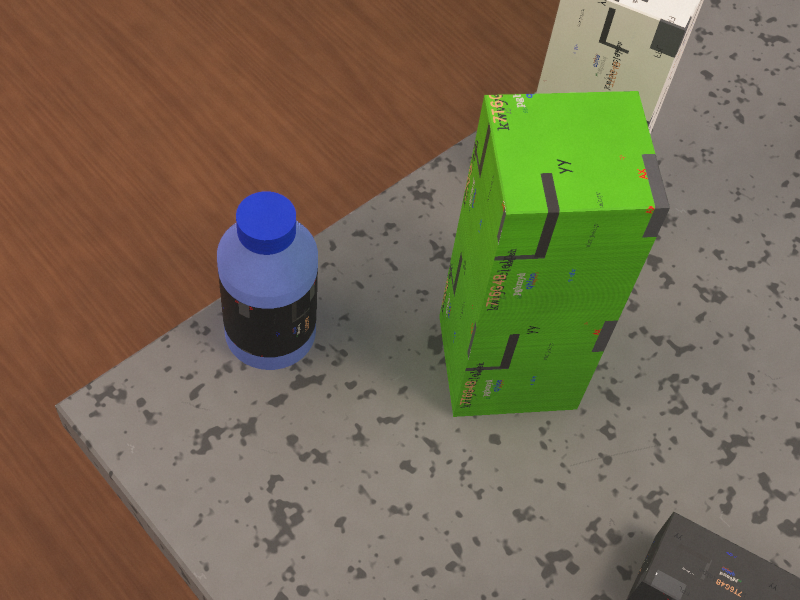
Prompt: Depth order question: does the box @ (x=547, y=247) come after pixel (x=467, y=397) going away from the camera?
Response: no

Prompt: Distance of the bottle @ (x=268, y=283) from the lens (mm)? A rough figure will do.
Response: 598 mm

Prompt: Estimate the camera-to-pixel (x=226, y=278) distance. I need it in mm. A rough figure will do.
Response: 605 mm

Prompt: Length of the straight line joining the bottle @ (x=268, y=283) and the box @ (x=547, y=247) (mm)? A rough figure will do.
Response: 155 mm

